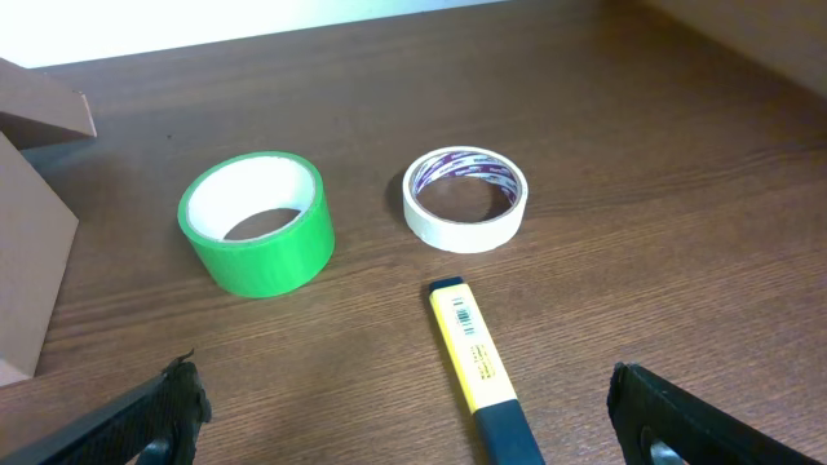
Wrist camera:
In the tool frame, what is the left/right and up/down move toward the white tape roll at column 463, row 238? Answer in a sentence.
Go 0.03 m right and 0.05 m down.
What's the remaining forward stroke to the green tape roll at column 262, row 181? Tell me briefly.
Around 0.21 m to go.
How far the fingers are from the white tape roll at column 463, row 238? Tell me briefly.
Around 0.19 m, I'd say.
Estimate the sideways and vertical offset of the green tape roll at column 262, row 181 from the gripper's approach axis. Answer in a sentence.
Go 0.11 m left and 0.02 m down.
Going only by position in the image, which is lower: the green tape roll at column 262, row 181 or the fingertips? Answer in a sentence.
The fingertips are lower in the image.
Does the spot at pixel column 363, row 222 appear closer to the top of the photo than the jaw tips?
Yes.
